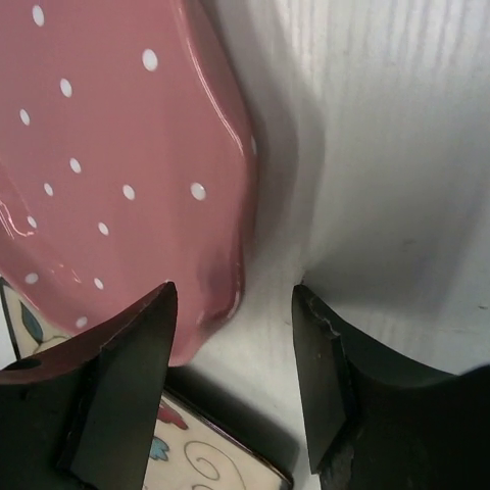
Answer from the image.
How far apart are the jaw tips and the pink plate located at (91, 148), in cm? Roughly is fine.
8
